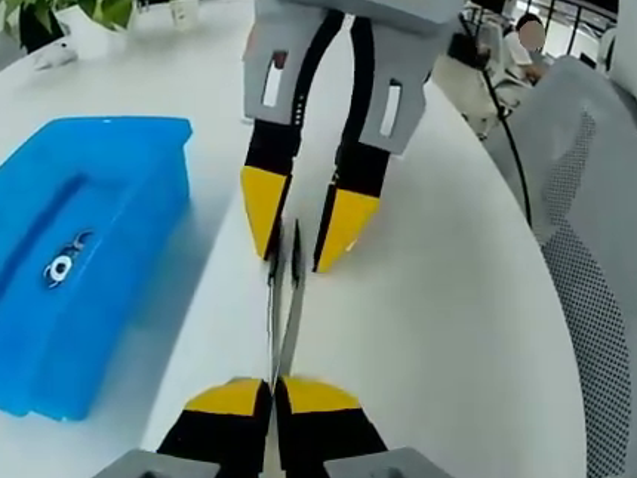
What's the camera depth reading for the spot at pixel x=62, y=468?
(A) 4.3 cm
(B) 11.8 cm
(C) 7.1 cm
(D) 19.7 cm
C
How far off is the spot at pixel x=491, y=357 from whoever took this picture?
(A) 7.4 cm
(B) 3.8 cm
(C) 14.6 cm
C
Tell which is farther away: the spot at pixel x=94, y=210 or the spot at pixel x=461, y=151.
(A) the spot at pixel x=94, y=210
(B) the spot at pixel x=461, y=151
B
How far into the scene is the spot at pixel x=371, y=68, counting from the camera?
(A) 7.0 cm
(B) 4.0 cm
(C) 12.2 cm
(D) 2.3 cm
C
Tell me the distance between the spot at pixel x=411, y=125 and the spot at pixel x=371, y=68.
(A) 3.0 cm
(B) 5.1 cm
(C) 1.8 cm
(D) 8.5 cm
A
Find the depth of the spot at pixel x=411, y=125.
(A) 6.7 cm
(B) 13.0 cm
B
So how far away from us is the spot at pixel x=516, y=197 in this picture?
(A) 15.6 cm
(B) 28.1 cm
B
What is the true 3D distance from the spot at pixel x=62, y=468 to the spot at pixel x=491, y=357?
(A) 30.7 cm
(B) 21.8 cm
B
